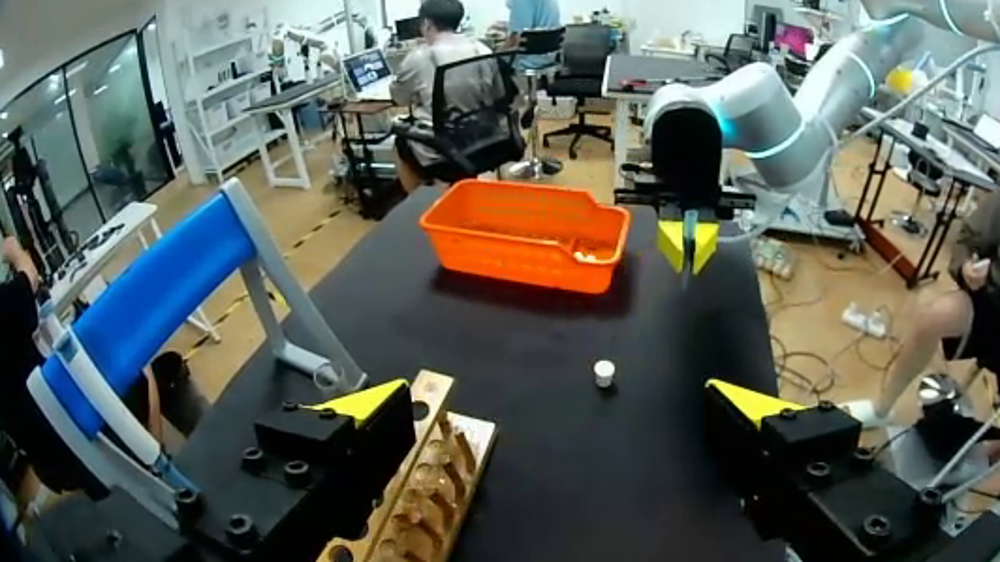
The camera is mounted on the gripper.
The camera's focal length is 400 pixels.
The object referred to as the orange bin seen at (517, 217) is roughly 32 centimeters long.
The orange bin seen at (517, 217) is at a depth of 66 centimeters.
